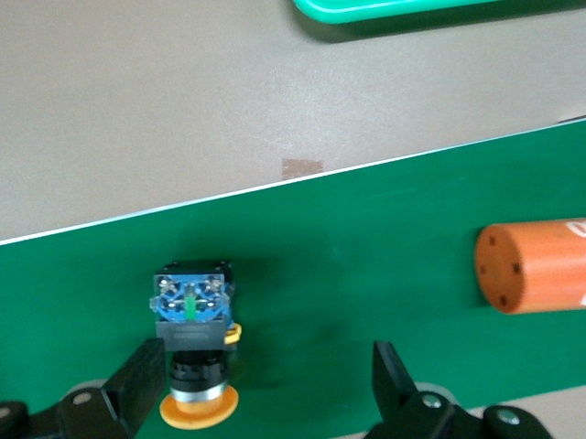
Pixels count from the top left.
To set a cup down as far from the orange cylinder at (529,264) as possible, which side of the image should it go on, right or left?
left
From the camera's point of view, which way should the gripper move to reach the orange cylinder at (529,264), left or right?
right
